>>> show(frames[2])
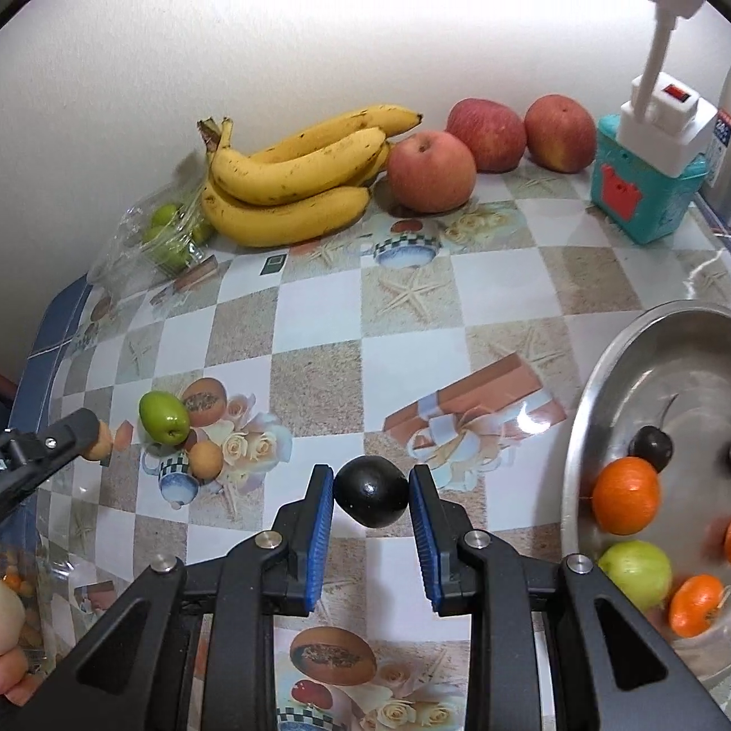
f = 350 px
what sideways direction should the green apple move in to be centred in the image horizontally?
left
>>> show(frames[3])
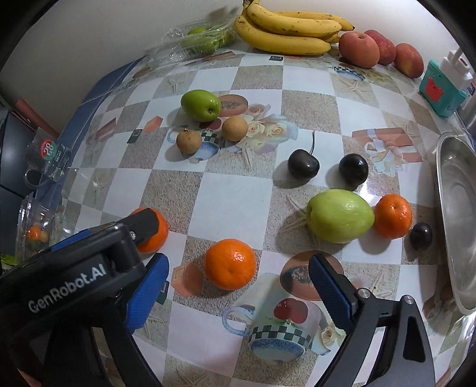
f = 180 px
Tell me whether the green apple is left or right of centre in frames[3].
right
